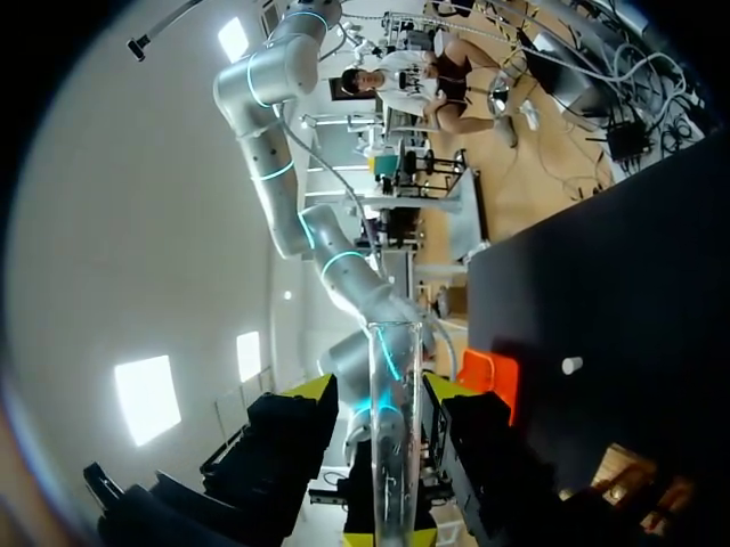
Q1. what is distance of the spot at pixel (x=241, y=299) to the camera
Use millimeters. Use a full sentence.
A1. The z-distance from the camera to the spot at pixel (x=241, y=299) is 2732 millimeters.

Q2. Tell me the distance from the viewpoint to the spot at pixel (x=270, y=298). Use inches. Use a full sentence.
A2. In this image, the depth of the spot at pixel (x=270, y=298) is roughly 140.7 inches.

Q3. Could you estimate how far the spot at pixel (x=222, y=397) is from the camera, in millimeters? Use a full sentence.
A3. From the viewpoint of this photo, the spot at pixel (x=222, y=397) is 2038 millimeters away.

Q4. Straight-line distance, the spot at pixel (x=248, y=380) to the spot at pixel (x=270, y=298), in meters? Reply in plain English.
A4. Straight-line distance, the spot at pixel (x=248, y=380) to the spot at pixel (x=270, y=298): 1.370 meters.

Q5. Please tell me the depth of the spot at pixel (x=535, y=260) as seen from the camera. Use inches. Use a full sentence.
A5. The camera is separated from the spot at pixel (x=535, y=260) by 13.7 inches.

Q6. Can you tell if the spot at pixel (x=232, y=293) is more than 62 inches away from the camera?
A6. Yep

